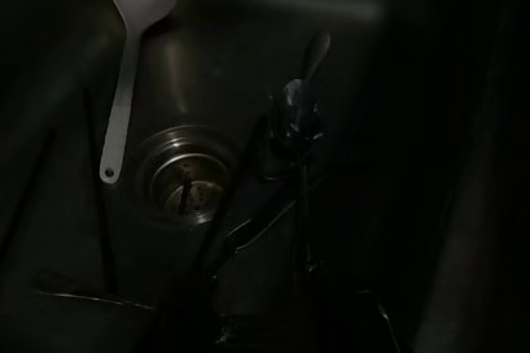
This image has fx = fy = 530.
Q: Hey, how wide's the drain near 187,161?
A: roughly 74 millimeters
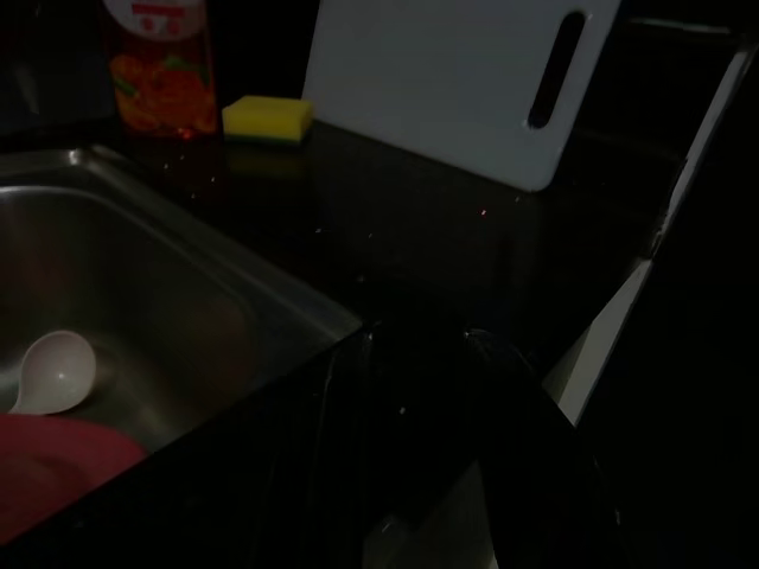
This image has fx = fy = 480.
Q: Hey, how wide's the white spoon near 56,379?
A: roughly 64 millimeters
